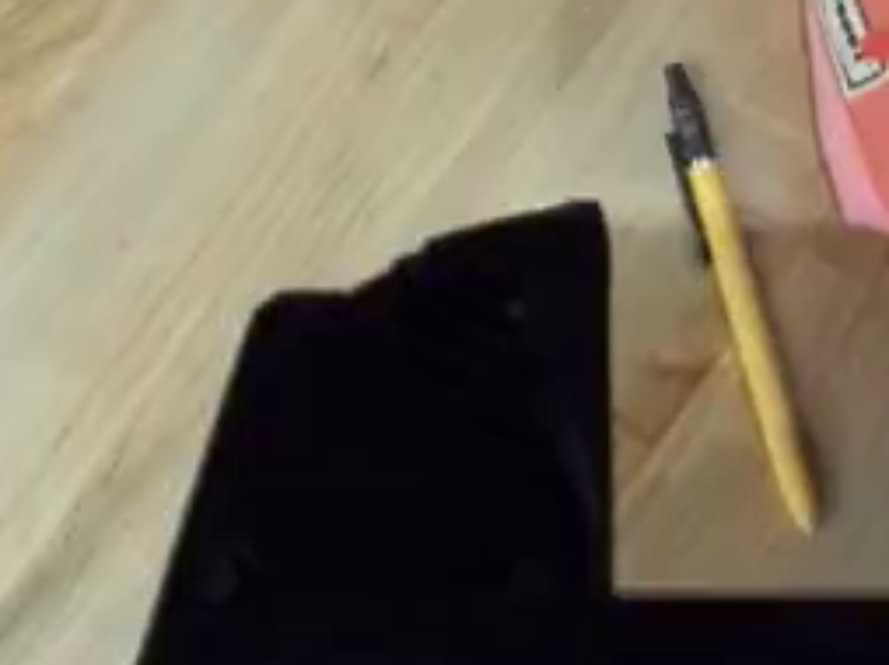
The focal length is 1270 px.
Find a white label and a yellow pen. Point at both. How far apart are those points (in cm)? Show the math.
White label: pixel (866, 75), depth ≈ 35.5 cm
Yellow pen: pixel (694, 138), depth ≈ 39.8 cm
Offset in the image plane ≈ 4.8 cm
Depth offset = 39.8 - 35.5 = 4.3 cm
Distance = √(offset in the image plane² + depth offset²) = √(4.8² + 4.3²) = 6.4 cm
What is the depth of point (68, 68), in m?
0.43
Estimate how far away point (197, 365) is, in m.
0.41
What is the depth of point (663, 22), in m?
0.41
